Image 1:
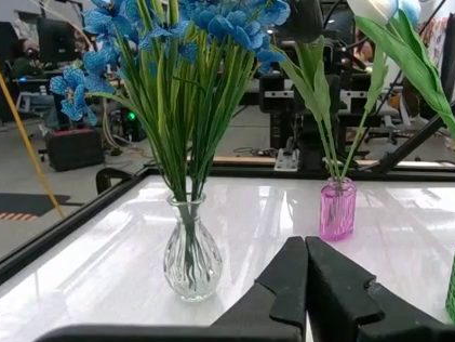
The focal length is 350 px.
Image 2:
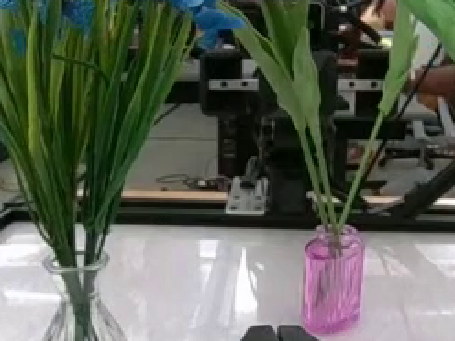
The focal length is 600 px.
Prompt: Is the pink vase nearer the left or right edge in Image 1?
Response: right

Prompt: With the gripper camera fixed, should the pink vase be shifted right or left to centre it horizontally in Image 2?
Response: left

